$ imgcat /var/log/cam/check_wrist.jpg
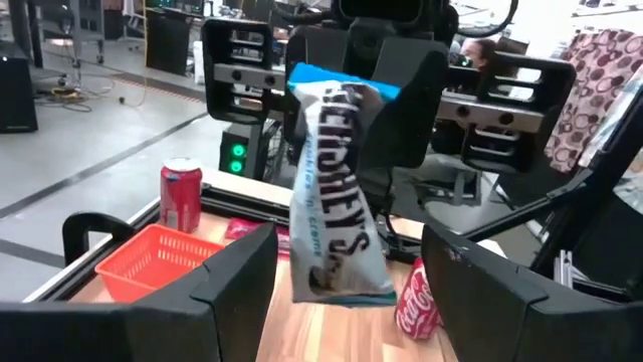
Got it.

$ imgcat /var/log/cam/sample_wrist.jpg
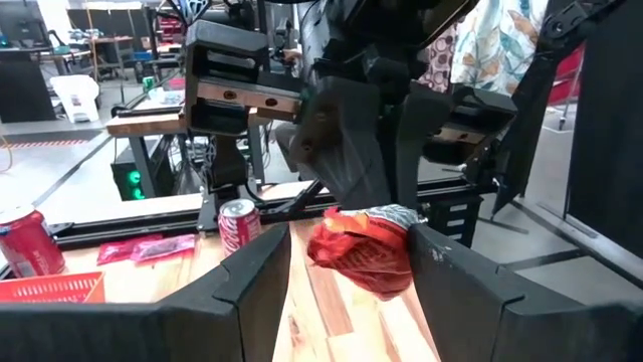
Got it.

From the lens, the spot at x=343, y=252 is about 0.11 m away.
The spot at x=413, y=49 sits 0.17 m from the camera.
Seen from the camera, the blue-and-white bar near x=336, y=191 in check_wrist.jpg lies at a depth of 0.10 m.
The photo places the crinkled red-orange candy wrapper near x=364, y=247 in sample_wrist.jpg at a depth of 0.11 m.
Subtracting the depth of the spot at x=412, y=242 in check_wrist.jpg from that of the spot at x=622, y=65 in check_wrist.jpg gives 1.83 m.
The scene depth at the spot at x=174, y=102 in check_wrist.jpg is 4.20 m.
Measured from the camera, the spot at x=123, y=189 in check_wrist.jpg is 2.18 m away.
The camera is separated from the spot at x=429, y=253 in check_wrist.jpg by 0.10 m.
